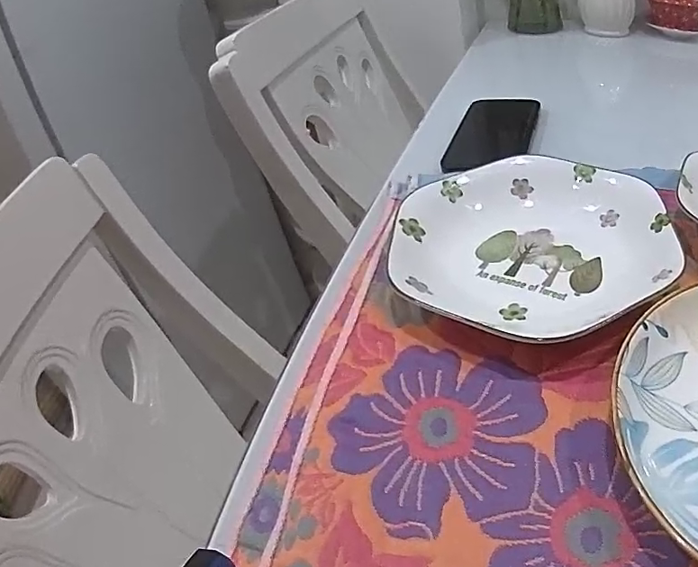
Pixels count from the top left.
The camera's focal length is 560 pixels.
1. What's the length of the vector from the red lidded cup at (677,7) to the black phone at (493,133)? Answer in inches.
Approximately 19.8 inches
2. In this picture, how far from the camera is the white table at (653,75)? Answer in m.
Approximately 0.622 metres
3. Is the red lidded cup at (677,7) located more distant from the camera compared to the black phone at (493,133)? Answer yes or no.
Yes
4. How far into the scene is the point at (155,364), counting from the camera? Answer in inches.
Approximately 15.5 inches
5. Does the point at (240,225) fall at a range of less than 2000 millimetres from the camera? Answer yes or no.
Yes
